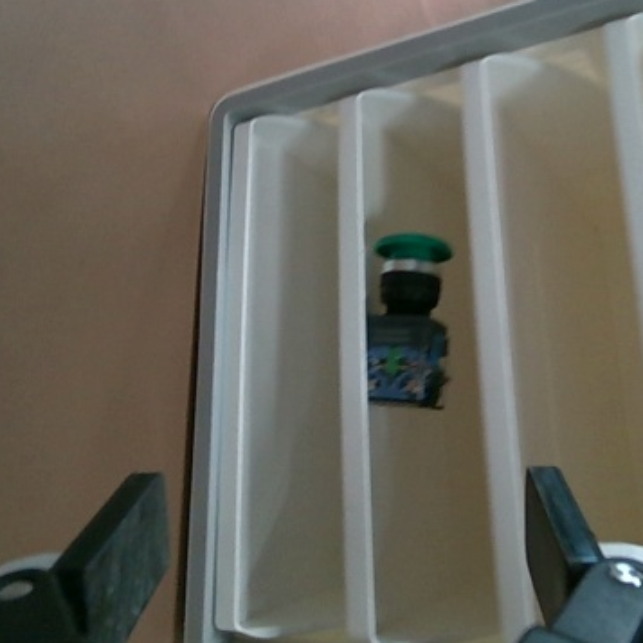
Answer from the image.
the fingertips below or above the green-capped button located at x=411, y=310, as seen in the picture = Below
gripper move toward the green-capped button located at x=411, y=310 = Right by 1.9 centimetres; up by 0.9 centimetres; forward by 16.8 centimetres
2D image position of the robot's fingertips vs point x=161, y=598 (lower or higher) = Higher
